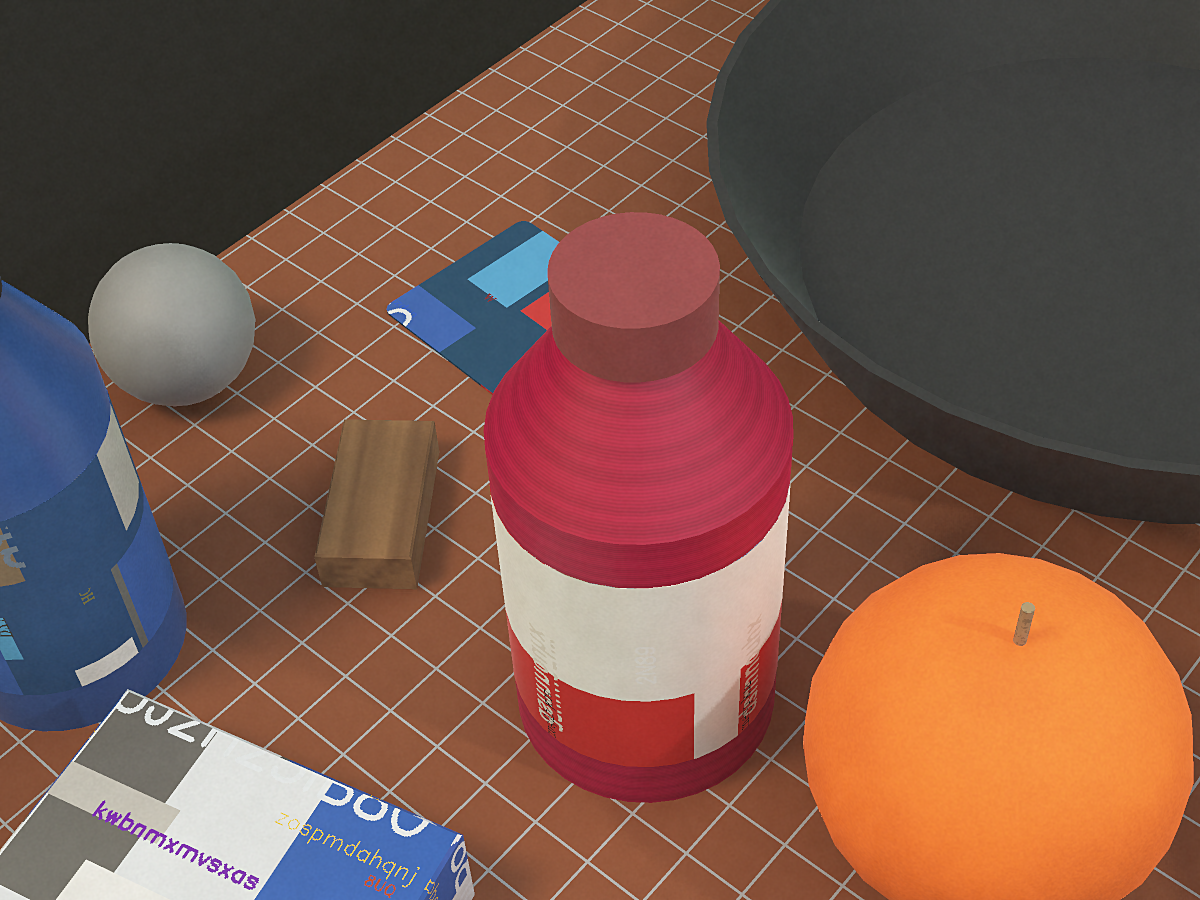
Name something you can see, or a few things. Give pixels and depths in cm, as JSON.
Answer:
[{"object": "ball", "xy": [171, 324], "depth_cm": 42.7}, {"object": "block", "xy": [378, 505], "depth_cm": 41.5}]

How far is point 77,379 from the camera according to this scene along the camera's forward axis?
13.39 inches

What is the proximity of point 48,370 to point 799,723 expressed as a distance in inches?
7.06

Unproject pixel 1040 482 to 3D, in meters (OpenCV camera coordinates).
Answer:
(0.106, 0.008, 0.407)

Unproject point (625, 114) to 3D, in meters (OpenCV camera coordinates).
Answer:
(0.008, -0.106, 0.536)

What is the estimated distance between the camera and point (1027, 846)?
0.304m

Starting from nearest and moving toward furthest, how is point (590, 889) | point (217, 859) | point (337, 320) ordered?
1. point (217, 859)
2. point (590, 889)
3. point (337, 320)

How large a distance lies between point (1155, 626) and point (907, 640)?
0.107 meters

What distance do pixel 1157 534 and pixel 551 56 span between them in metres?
0.257

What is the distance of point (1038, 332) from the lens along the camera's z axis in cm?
45.9

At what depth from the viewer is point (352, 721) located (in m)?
0.389

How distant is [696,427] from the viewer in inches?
11.86

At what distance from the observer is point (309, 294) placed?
0.486m

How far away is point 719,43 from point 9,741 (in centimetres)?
31.6

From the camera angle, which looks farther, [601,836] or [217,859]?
[601,836]

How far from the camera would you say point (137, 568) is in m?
0.374

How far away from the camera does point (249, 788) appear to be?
0.347 metres

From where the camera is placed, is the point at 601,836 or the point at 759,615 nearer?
the point at 759,615
